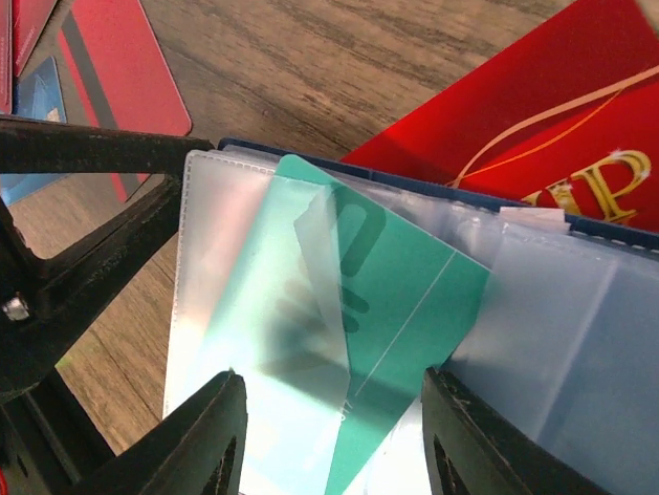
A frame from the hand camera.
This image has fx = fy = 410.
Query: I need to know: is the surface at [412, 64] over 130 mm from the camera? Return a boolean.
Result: false
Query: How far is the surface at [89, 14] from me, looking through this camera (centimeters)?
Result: 16.5
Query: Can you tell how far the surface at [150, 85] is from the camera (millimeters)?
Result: 148
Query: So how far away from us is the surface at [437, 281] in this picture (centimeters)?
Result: 8.4
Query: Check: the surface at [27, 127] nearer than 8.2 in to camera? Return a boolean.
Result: true
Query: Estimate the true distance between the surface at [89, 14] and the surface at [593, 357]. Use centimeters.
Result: 20.7
